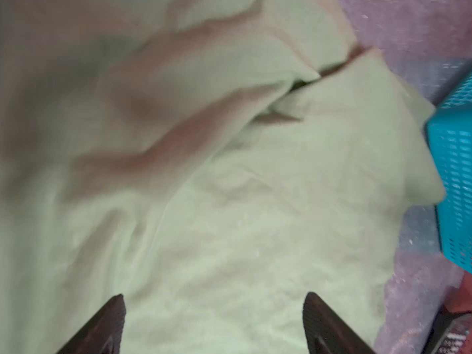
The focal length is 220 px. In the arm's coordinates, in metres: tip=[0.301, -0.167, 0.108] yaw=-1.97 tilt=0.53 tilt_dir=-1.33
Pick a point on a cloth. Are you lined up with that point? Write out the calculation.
Cloth: pixel (181, 185)
Spot straight below the gripper: (160, 227)
Gap right in the image: about 0.019 m
Gap up in the image: about 0.032 m
Image right, in the arm's axes = (cos(yaw), sin(yaw)) = (cos(-1.97), sin(-1.97)) = (-0.389, -0.921)
Image up, in the arm's axes = (-sin(yaw), cos(yaw)) = (0.921, -0.389)
Move = gap right * image right + gap up * image up = 0.019 * (-0.389, -0.921) + 0.032 * (0.921, -0.389) = (0.022, -0.030) m
Target = tip + move = (0.301, -0.167) + (0.022, -0.030) = (0.323, -0.197) m
Distance to move = sqrt(0.022^2 + (-0.030)^2) = 0.037 m
Lined up (within 0.02 m)? 0.037 >= 0.02, so no
